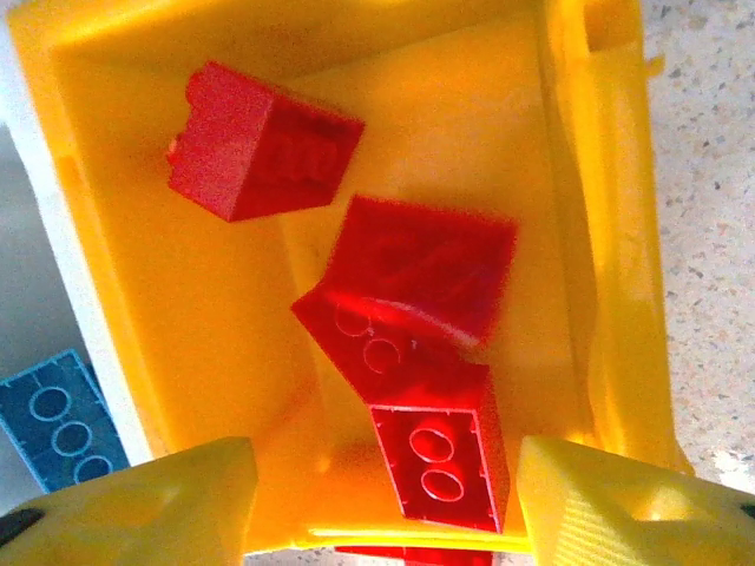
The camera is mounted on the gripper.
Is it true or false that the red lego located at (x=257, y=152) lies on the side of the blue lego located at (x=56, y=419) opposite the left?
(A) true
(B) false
A
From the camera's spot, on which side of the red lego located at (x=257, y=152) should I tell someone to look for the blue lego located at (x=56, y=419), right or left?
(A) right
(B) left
B
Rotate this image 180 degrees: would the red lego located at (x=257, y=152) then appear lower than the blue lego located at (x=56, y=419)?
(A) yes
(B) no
A
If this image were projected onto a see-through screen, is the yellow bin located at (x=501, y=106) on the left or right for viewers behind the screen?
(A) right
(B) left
B
